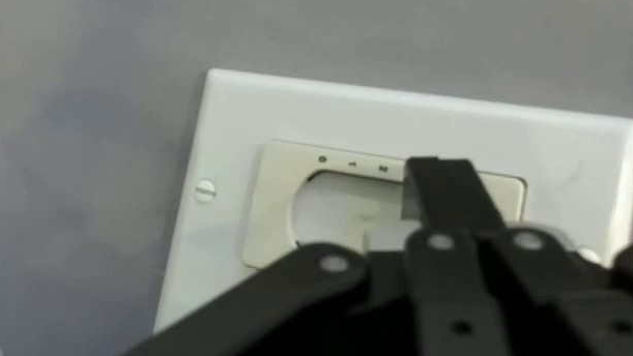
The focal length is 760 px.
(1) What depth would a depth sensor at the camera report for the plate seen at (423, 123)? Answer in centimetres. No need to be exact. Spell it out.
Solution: Nineteen centimetres
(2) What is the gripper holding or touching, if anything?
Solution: The gripper seems to be touching the control in the middle of the cream panel, though its black fingers hide the contact point.
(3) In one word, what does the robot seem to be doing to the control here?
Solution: Adjusting
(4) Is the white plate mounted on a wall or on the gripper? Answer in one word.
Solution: Wall
